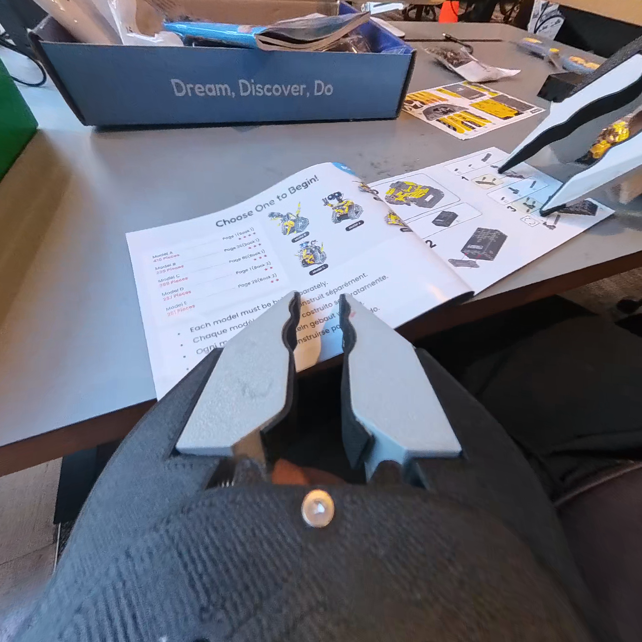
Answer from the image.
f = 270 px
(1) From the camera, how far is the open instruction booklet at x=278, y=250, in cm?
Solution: 17.6
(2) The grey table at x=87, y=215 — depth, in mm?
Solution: 185
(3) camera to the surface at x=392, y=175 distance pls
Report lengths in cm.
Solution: 24.3
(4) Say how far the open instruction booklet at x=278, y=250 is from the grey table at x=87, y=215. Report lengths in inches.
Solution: 5.3
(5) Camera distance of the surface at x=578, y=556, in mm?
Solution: 151
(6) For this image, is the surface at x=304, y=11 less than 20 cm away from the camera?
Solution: no
